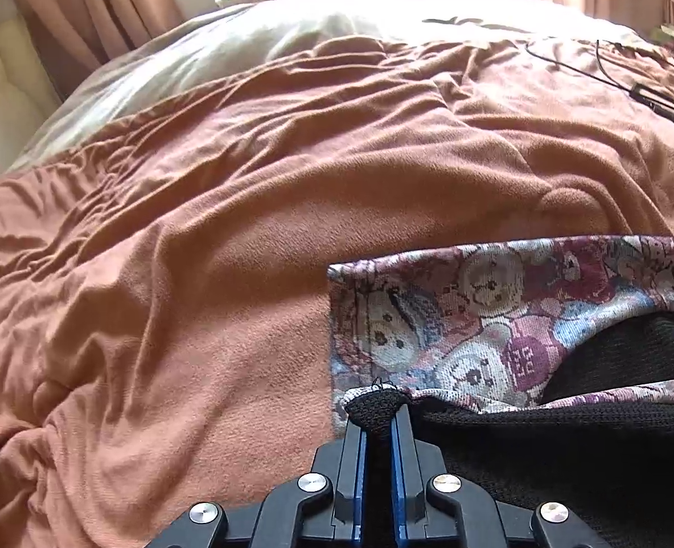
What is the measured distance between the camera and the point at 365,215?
0.656 feet

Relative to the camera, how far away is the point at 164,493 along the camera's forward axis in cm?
13.7

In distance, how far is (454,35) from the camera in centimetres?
50.0

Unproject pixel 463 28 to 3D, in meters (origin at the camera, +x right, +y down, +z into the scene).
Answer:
(0.227, -0.499, 0.533)

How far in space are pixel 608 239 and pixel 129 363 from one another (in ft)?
0.956

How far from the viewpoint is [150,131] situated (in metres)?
0.414

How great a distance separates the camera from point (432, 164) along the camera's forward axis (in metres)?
0.198

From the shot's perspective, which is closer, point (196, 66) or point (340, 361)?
point (340, 361)

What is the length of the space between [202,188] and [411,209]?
0.593 ft

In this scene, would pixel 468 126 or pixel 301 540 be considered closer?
pixel 301 540

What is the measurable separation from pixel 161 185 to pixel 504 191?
31.2 cm

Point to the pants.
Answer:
[628, 469]

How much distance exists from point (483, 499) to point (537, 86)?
395 mm

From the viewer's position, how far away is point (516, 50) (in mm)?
381

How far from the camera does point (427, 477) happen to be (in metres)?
0.077

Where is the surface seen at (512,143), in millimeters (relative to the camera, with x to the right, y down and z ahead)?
(119, -95, 210)

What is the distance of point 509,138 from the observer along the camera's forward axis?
217 millimetres

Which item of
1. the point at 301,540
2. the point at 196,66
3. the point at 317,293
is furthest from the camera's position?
the point at 196,66
